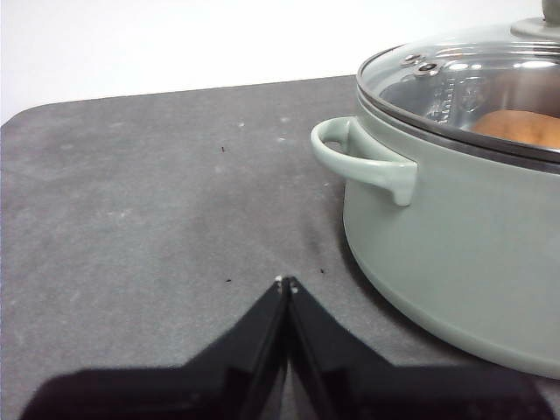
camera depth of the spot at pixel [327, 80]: 74.1 centimetres
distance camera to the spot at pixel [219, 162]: 47.7 centimetres
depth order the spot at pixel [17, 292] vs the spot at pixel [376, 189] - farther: The spot at pixel [17, 292]
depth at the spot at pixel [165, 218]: 38.2 centimetres
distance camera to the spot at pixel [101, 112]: 64.7 centimetres
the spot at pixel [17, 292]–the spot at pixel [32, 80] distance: 52.1 centimetres
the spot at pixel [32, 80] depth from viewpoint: 67.9 centimetres
